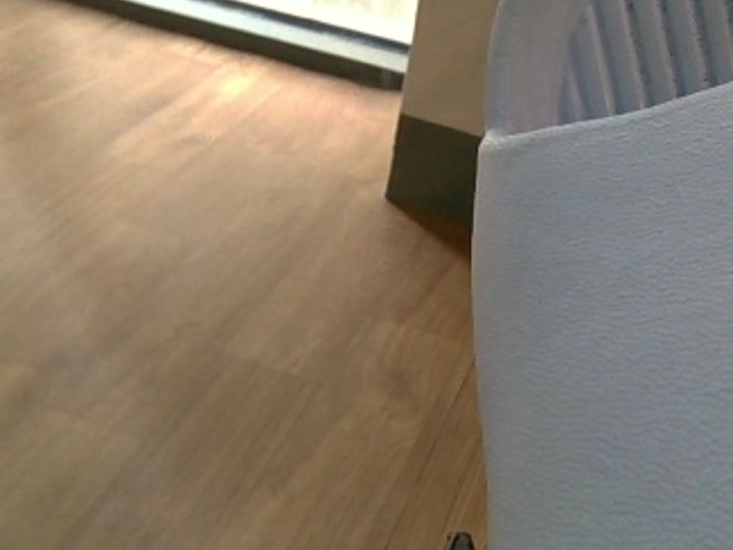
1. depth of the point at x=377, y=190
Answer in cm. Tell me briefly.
It's about 118.3 centimeters away.
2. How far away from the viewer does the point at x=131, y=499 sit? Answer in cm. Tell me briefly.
The point at x=131, y=499 sits about 71.4 centimeters away.
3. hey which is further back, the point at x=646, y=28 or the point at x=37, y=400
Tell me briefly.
Looks like the point at x=37, y=400.
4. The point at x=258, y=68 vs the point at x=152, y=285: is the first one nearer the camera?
No
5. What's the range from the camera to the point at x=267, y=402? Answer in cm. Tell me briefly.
Roughly 82.2 centimeters from the viewpoint.
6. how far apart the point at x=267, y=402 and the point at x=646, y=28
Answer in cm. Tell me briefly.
Roughly 73.8 centimeters.
